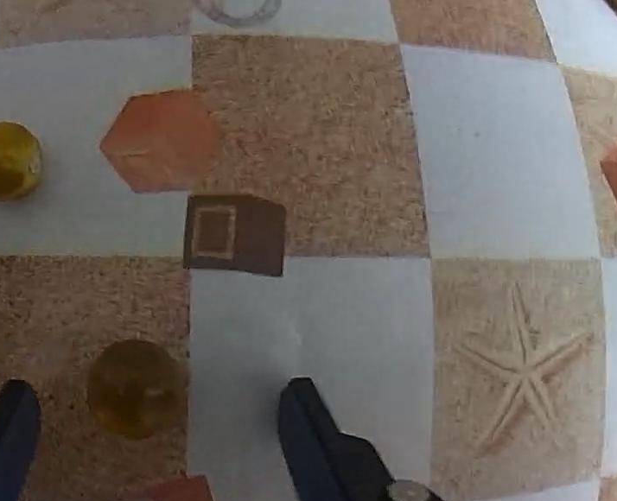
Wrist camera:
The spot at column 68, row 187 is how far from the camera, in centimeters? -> 12.9 cm.
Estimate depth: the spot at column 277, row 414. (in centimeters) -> 12.2 cm.
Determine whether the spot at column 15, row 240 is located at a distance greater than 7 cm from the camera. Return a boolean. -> True
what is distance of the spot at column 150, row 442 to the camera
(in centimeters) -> 12.0 cm.
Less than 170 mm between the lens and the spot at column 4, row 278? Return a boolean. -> True
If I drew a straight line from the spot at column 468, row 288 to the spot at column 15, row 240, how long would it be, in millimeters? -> 122 mm.
